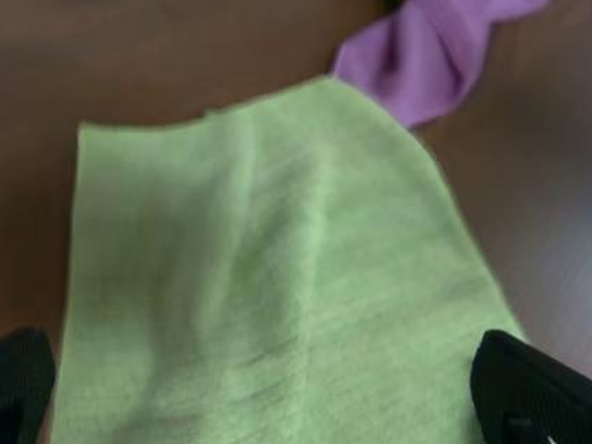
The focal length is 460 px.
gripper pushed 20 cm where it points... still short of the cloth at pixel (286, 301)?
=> No
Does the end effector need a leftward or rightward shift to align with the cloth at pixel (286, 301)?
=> Right
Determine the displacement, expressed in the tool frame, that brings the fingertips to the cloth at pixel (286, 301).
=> Right 1.6 cm; down 10.0 cm; forward 13.8 cm
